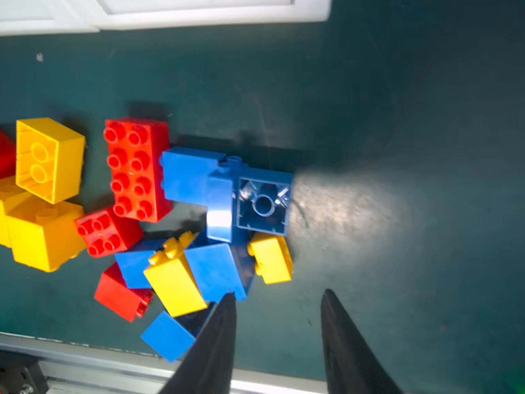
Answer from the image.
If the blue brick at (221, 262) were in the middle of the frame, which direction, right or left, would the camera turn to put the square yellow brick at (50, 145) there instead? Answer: Left.
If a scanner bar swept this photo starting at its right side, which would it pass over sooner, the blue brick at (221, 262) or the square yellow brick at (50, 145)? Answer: The blue brick.
